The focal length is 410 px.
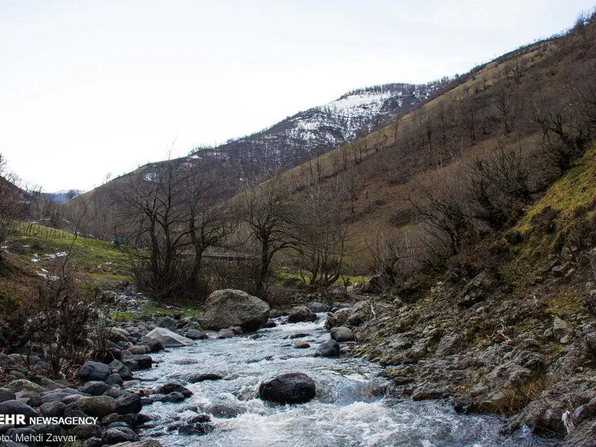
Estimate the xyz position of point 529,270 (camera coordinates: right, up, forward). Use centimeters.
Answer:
(566, -115, 991)

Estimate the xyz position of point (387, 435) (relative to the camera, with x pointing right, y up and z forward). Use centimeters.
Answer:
(134, -318, 613)

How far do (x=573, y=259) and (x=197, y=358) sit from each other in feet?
32.8

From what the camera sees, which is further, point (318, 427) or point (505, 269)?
point (505, 269)

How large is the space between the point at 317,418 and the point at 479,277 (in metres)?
6.31

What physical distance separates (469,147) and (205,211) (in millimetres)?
68808

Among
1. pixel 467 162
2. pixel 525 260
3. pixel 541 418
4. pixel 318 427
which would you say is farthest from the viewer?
pixel 467 162

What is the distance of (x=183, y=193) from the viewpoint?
2264 centimetres

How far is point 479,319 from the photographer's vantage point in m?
9.42

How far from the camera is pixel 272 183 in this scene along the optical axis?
82.0 feet

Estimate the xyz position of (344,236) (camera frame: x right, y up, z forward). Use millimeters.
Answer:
(3480, -959, 30761)

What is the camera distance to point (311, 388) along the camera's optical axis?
8.12m

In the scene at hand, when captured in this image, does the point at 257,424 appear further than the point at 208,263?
No

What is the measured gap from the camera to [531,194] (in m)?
14.4

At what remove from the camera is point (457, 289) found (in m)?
12.0

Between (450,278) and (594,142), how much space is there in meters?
6.18

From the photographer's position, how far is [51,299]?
354 inches

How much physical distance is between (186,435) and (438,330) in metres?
6.37

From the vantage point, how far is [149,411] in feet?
24.4

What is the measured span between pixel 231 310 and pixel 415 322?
8.65 m

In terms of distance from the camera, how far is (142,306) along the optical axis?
65.7 feet

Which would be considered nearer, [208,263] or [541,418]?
[541,418]

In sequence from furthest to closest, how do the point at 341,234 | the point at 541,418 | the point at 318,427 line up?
the point at 341,234 > the point at 318,427 > the point at 541,418
